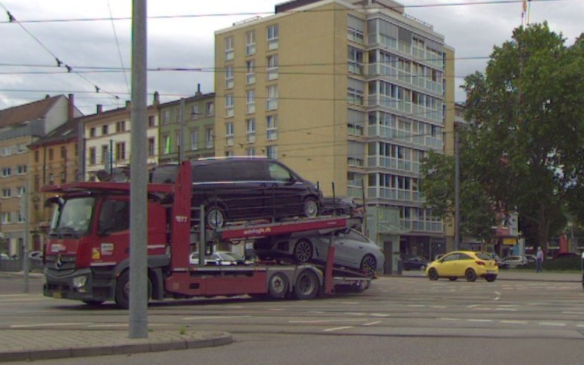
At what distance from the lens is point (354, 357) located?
8.66m

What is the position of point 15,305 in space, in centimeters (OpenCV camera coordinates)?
(-581, 251, 1590)

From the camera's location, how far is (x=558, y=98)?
54141 mm

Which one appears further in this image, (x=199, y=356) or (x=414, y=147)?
(x=414, y=147)

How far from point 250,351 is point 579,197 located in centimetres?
5587

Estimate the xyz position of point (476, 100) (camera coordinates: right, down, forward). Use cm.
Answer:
(1638, -703, 6571)

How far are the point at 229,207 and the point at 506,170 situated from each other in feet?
182

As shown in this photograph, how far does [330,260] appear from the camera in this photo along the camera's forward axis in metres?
22.3

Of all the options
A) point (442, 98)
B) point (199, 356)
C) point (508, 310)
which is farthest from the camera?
point (442, 98)

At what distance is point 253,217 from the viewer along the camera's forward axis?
20.3 meters

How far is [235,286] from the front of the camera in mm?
20034

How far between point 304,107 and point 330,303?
51.7 m

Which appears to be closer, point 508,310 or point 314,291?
point 508,310

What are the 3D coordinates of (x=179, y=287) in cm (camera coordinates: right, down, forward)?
(-286, 257, 1898)

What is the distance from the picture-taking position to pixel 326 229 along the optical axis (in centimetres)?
2272

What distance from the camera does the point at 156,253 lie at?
1828cm

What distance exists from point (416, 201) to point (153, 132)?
29515 mm

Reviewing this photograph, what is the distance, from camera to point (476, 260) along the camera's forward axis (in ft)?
115

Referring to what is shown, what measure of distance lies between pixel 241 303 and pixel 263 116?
5506cm

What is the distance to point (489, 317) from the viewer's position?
42.9 ft

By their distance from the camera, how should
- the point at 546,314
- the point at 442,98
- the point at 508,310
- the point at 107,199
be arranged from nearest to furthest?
the point at 546,314 < the point at 508,310 < the point at 107,199 < the point at 442,98

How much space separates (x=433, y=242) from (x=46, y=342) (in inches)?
2750

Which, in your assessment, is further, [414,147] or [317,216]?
[414,147]
